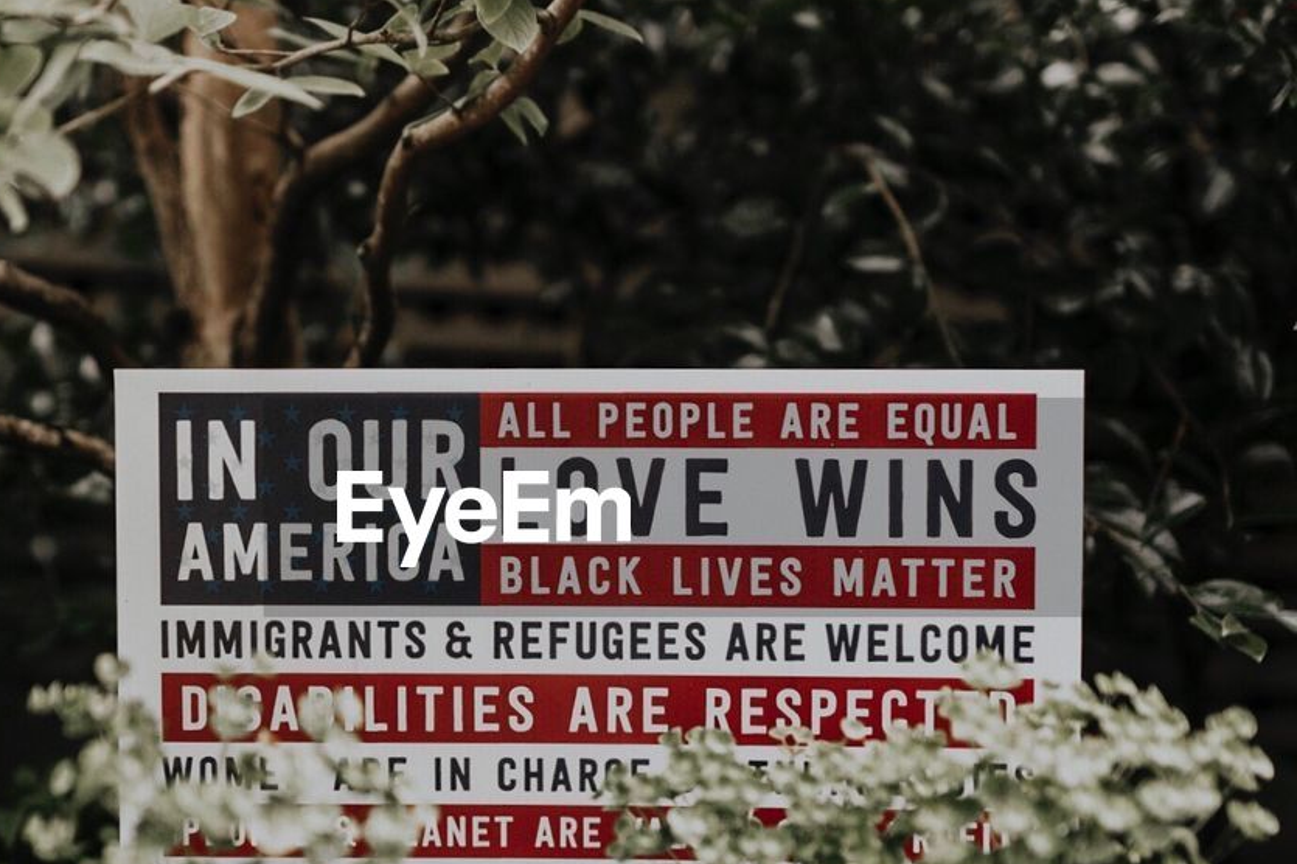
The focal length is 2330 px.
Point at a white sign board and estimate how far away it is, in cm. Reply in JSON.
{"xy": [578, 633], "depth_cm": 149.9}
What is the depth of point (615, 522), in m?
1.494
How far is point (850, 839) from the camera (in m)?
1.260
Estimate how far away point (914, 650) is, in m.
1.489
